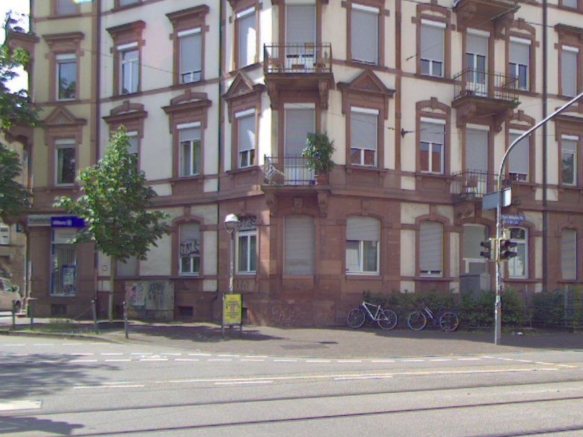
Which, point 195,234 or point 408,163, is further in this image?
point 195,234

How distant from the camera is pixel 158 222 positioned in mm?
26952

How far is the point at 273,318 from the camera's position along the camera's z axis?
2256 cm

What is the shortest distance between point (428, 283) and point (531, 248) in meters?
5.10

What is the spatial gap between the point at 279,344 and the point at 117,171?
9705 mm

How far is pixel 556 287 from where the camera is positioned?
22.2 metres

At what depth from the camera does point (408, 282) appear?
23.9 m

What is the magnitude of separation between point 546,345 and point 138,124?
18.5 metres

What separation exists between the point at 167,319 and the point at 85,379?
14.7 m

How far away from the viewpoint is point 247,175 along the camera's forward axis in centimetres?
2409

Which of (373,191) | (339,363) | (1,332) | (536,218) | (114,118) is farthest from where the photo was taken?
(114,118)

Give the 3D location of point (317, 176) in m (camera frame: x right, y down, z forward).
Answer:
(0.91, -1.34, 22.01)

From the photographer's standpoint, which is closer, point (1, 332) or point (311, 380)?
point (311, 380)

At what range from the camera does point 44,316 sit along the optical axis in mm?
28152

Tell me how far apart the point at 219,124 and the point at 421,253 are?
9010 mm

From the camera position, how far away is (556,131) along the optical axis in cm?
2651

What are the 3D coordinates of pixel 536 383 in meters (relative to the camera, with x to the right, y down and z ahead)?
(3.68, 2.38, 9.37)

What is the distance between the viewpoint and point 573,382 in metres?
9.43

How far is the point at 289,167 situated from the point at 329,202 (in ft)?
6.15

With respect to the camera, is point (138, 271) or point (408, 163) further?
point (138, 271)

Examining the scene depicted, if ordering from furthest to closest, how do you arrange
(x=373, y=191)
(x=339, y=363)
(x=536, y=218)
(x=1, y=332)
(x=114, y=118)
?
(x=114, y=118)
(x=536, y=218)
(x=373, y=191)
(x=1, y=332)
(x=339, y=363)

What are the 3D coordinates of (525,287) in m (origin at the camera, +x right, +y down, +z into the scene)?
(9.50, 2.66, 25.63)

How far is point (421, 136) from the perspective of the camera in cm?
2471
